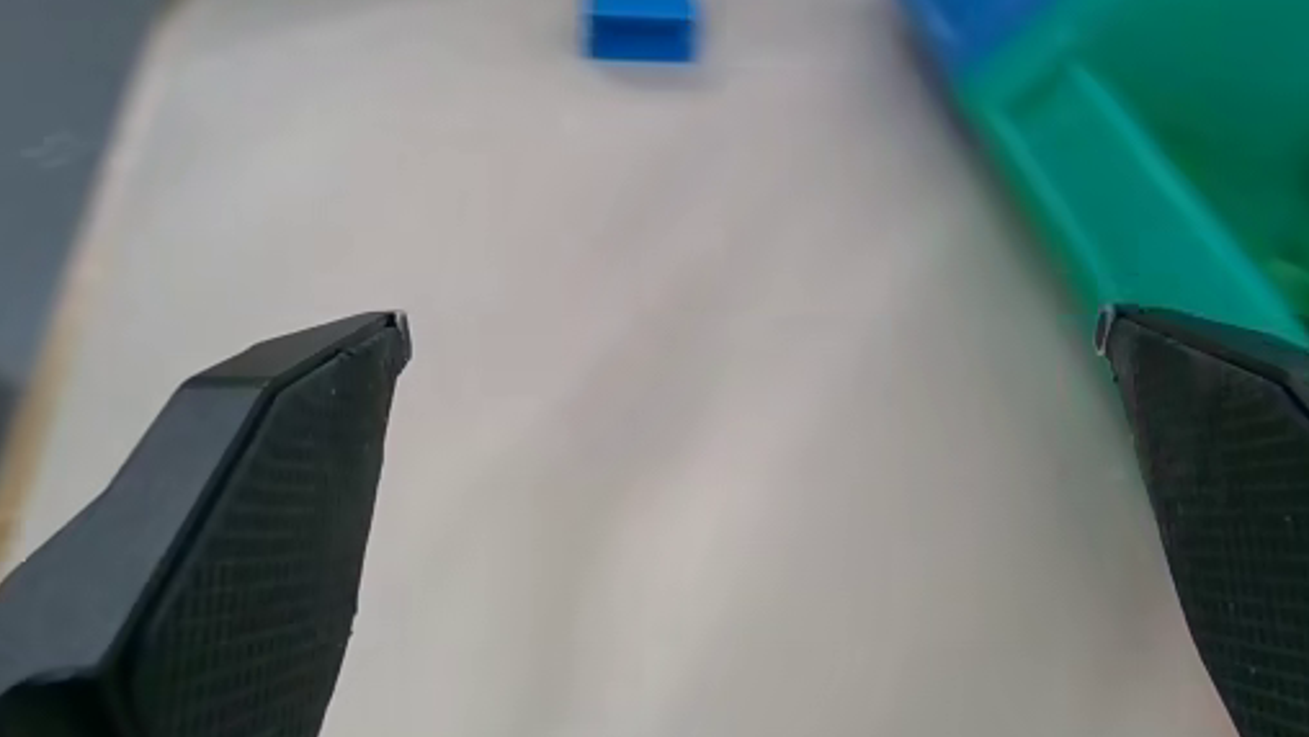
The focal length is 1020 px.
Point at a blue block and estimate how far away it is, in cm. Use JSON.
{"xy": [637, 21], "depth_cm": 27.5}
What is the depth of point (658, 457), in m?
0.188
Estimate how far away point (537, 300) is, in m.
0.213
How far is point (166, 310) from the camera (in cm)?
20.2
